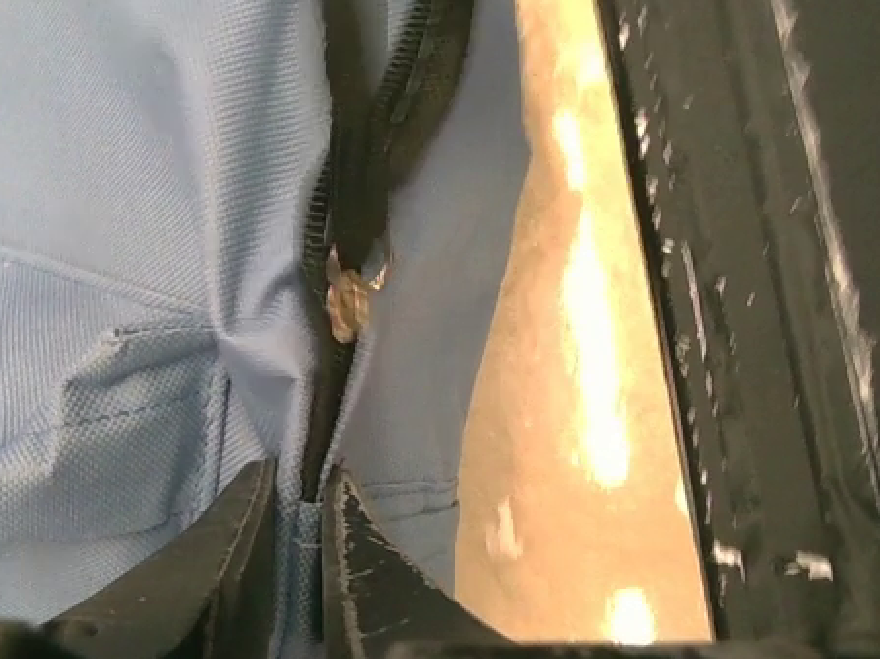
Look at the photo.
The black zipper near x=360, y=160 — how far ahead of the fingertips along the approach axis (millimeters)?
Answer:
50 mm
Along the approach axis only, how far from the fingertips to the brass slider near x=344, y=299 (millimeters)?
Answer:
31 mm
Which direction and how far sideways to align the fingertips with the black zipper near x=360, y=160 (millimeters)?
Answer:
right: 12 mm
